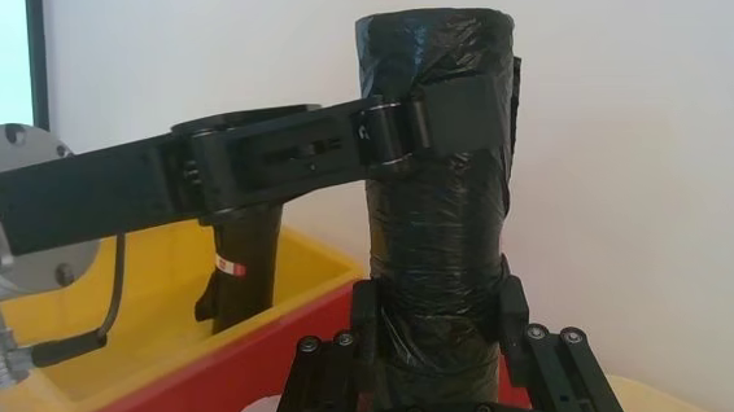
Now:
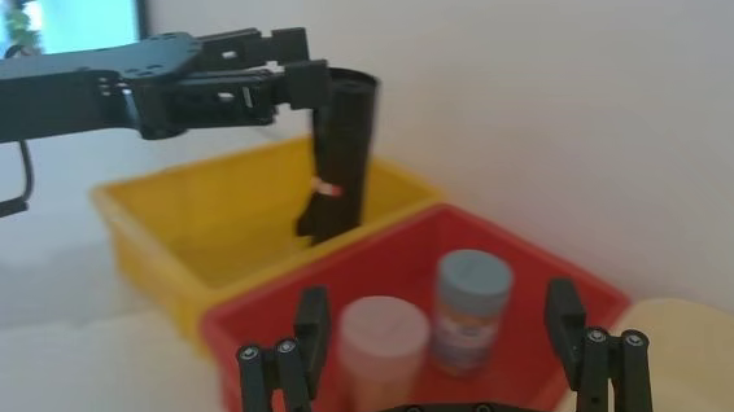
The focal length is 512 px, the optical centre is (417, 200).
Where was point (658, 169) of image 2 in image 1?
[577, 238]
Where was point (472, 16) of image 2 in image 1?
hidden
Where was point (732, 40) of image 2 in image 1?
[637, 111]
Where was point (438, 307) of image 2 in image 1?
hidden
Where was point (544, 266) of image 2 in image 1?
hidden
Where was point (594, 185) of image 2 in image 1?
[515, 256]
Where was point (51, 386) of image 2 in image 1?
out of view
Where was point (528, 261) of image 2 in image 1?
hidden
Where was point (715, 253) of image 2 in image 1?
[638, 322]
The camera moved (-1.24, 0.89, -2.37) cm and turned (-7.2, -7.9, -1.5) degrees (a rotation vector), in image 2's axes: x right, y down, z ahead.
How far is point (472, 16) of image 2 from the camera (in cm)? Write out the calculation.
Same point in image 1: hidden, so can't triangulate
Depth by eye ≈ 43.1 cm
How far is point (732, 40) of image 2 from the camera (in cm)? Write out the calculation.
Same point in image 1: (637, 111)
Lens distortion: small
With the camera's turn undone = (637, 111) rotated by (7.2, 7.9, 1.5) degrees = (739, 41)
Shift in x = 739 - 732 = 7 px, too small to triangulate
Depth by eye ≈ 31.5 cm
